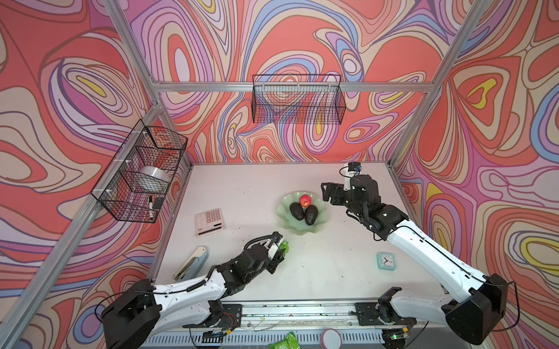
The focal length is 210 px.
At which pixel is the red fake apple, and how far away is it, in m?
(305, 201), 0.983 m
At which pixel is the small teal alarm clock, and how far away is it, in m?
(386, 261), 0.857 m
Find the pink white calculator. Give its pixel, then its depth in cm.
(213, 221), 96.9 cm
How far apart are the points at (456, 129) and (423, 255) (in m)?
0.627
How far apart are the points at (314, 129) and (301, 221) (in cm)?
48.7
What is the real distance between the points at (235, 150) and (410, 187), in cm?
96.4
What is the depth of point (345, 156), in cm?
126.2
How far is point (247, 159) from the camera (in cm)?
125.7
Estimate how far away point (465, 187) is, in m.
0.781
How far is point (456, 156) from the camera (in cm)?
81.9
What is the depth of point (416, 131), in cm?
107.9
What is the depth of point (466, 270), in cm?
43.0
